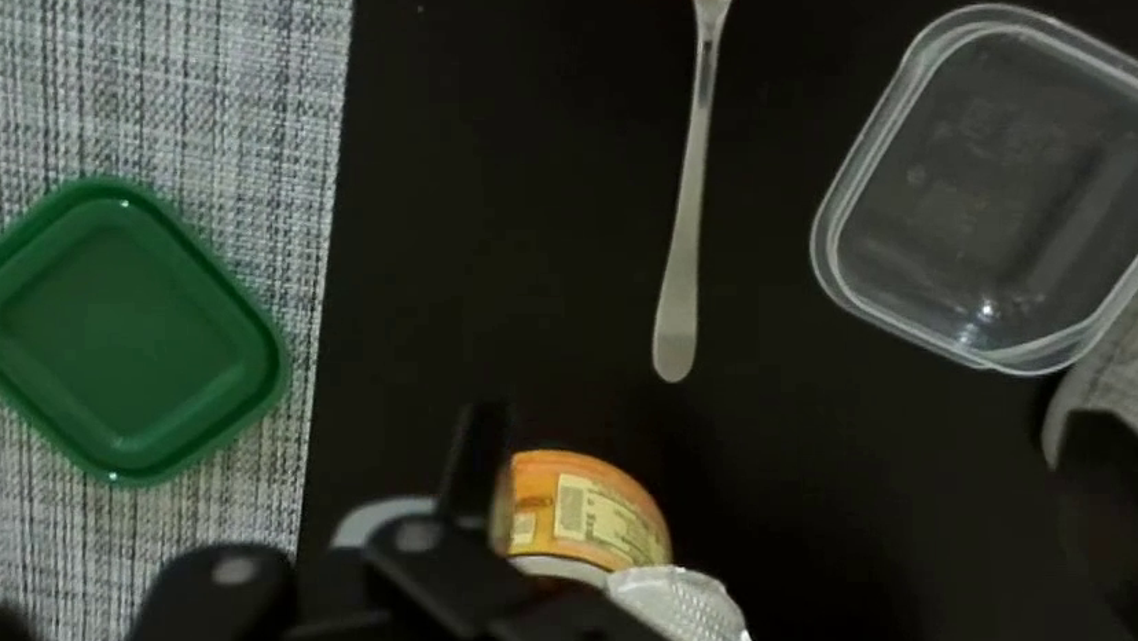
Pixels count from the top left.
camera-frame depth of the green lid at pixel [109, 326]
~31.9 centimeters
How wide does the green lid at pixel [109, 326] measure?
~9.2 centimeters
